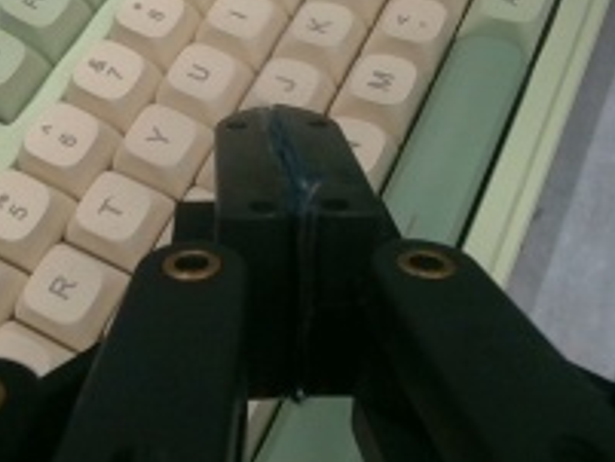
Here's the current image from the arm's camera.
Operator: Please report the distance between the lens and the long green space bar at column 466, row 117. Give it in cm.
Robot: It's about 14.5 centimeters away.
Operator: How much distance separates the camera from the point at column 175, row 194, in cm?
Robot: 13.9 centimeters from the camera.
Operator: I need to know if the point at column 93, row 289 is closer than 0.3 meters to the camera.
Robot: Yes.
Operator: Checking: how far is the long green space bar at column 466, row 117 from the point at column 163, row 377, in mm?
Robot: Looks like 106 millimeters.
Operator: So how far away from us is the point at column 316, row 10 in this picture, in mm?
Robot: The camera is 157 millimeters from the point at column 316, row 10.
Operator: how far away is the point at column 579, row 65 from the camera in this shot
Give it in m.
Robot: The camera is 0.160 meters from the point at column 579, row 65.
